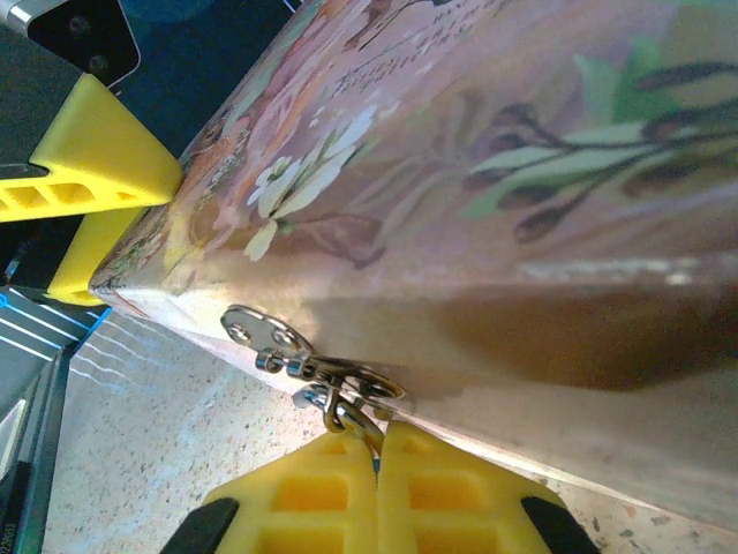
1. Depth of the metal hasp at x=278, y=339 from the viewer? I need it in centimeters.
7.6
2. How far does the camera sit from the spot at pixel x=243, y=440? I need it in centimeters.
19.5
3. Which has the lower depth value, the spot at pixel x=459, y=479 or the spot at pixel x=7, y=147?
spot at pixel x=459, y=479
